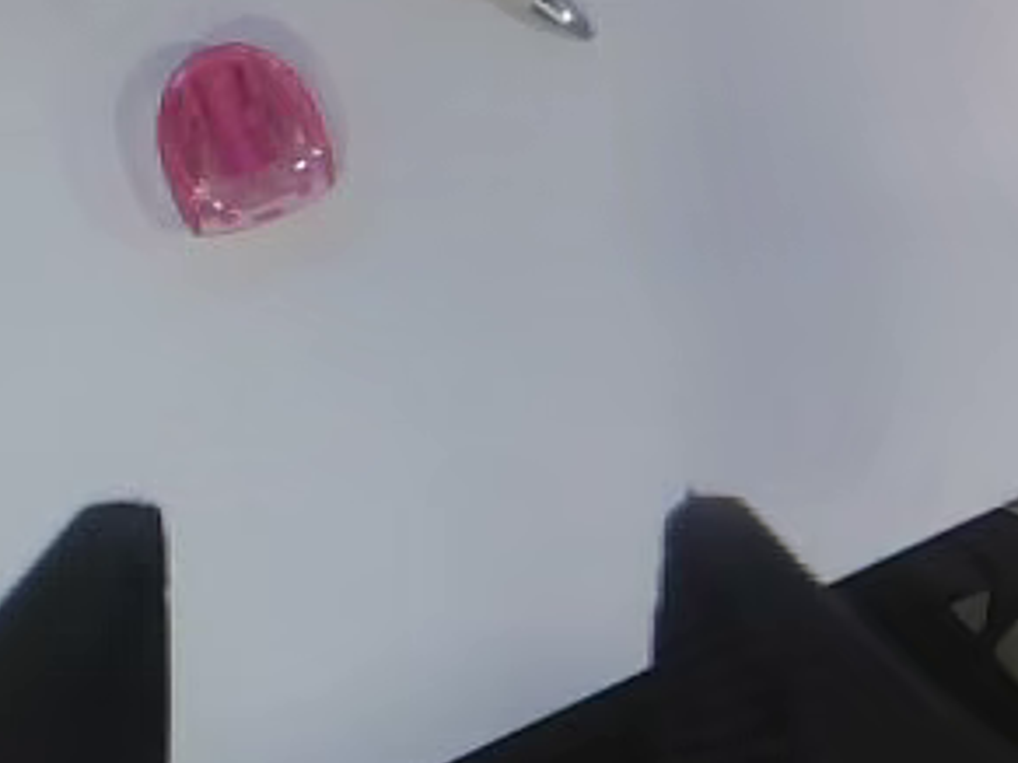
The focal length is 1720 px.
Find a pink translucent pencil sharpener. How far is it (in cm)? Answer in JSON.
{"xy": [246, 141], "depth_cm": 38.4}
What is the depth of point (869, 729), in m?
0.09
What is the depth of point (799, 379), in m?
0.41
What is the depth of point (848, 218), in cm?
41.8
